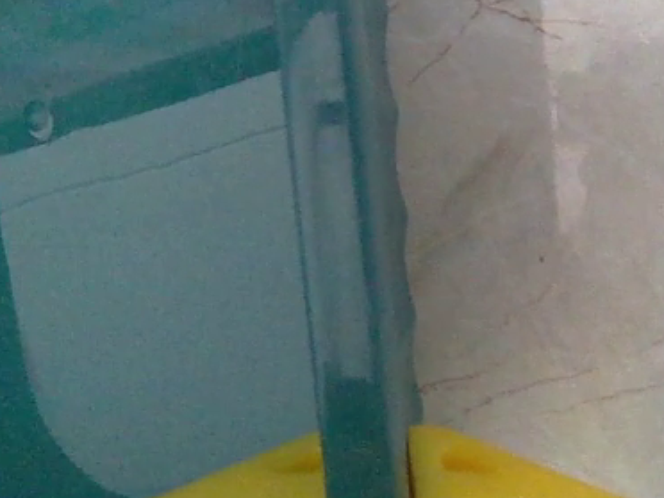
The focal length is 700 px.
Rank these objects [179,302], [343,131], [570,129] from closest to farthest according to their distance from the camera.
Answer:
[343,131], [570,129], [179,302]

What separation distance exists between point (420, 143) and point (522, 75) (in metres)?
0.020

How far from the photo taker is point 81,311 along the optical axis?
0.142 m

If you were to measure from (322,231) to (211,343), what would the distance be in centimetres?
7.6

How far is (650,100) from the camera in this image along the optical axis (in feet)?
0.327

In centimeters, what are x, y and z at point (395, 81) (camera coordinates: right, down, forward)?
(1.1, -2.8, 11.4)

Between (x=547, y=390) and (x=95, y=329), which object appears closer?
(x=547, y=390)

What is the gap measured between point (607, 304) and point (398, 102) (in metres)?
0.046

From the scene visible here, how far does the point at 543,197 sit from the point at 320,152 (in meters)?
0.058

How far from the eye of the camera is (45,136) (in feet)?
0.454

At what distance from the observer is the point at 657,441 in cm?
10.9

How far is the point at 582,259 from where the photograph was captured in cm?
10.8

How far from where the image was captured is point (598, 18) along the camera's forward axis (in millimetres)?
100

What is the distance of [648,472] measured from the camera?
0.361ft

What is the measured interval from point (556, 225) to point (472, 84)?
0.085 ft

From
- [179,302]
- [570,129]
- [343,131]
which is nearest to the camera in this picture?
[343,131]

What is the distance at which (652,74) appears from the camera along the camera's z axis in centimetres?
9.9

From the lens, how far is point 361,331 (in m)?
0.062

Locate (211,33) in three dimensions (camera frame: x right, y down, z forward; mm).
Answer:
(-21, -38, 122)

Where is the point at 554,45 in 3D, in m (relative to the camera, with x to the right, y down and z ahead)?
(0.034, -0.031, 0.104)

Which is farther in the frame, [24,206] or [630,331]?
[24,206]
